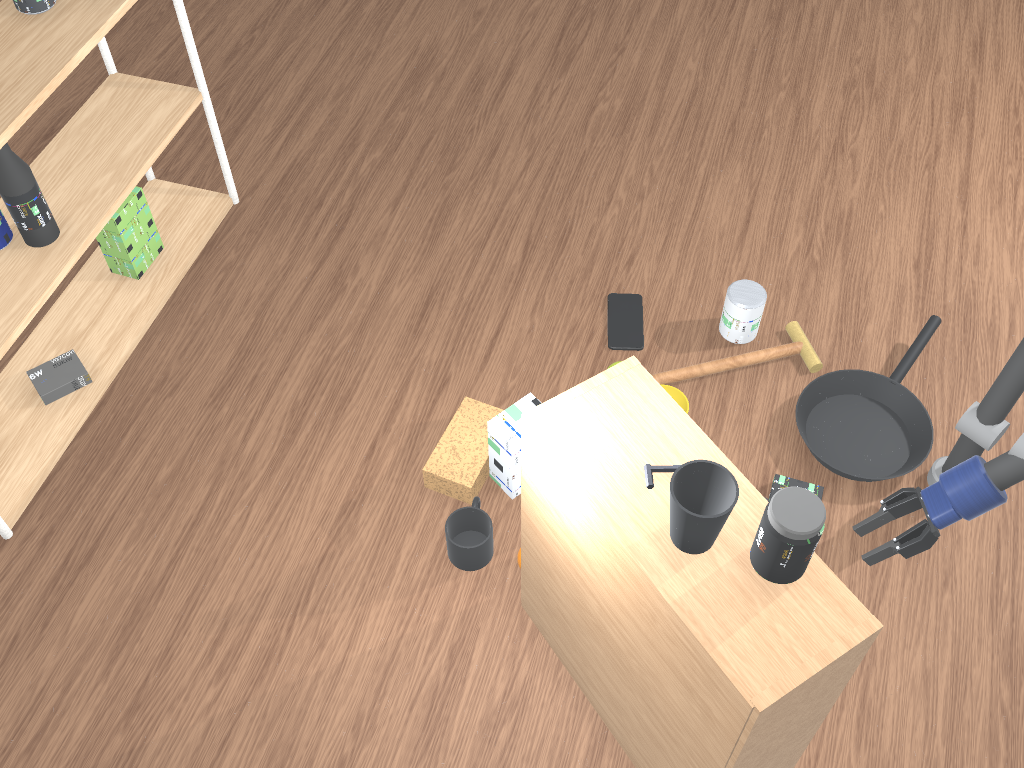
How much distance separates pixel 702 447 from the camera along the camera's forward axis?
1269 mm

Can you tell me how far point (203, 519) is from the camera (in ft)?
5.919

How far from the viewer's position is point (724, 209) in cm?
226.6

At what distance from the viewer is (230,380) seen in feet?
6.524

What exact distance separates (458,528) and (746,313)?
0.674 m

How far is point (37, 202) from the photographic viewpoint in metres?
1.737

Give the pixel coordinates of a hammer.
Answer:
(749, 359)

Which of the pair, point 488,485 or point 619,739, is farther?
point 488,485

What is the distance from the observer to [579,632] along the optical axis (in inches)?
58.50

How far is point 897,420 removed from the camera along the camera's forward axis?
1917mm

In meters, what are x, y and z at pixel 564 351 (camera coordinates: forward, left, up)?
(2.027, -0.101, 0.063)

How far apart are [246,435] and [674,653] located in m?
1.000

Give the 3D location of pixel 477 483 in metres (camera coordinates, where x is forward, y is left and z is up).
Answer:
(1.802, 0.059, -0.170)

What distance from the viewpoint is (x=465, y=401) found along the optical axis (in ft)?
6.179

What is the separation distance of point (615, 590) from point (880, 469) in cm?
78.5

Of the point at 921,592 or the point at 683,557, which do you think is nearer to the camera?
the point at 683,557

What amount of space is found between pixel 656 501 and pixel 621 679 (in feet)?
1.059

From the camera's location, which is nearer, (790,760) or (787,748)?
(787,748)

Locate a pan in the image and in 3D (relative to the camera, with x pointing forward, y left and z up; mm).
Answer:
(867,419), at (1919, -648, -65)
